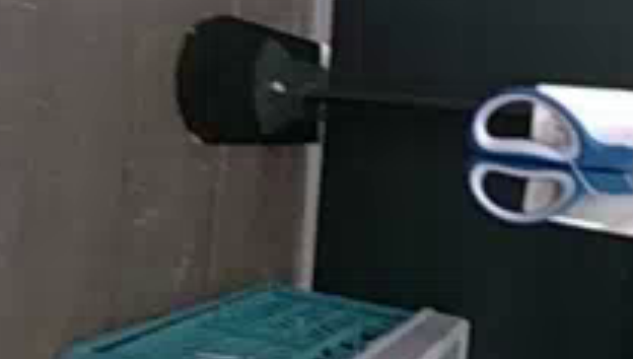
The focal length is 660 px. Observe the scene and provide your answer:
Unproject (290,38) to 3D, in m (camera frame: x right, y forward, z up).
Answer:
(-0.018, 0.484, 0.105)

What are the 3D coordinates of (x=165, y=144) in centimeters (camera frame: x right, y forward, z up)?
(-8.5, 38.5, 2.1)

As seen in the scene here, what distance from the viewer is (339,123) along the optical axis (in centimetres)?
53.3

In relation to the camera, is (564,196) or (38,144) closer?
(38,144)

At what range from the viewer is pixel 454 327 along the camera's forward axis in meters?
0.419

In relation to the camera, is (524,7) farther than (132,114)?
Yes

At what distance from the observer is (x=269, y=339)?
38.6cm

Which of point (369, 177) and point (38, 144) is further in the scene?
point (369, 177)

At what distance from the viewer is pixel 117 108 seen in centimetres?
34.8

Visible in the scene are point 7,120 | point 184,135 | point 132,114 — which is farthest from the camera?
point 184,135

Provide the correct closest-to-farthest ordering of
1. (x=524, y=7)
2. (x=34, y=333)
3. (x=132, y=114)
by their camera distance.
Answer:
1. (x=34, y=333)
2. (x=132, y=114)
3. (x=524, y=7)

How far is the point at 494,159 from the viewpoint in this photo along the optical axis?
0.358 m

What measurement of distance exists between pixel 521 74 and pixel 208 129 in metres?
0.223

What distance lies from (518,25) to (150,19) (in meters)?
0.255

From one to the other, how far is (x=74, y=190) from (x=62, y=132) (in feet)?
0.096

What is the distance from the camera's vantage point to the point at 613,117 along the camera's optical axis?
330 mm

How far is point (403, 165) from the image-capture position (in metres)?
0.510

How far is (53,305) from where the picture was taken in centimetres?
32.9

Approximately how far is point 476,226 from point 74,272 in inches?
10.95

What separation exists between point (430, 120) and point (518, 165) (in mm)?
153

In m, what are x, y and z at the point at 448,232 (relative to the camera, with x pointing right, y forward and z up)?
(0.101, 0.494, -0.040)

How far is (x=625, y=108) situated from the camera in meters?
0.327

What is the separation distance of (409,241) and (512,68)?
0.504ft
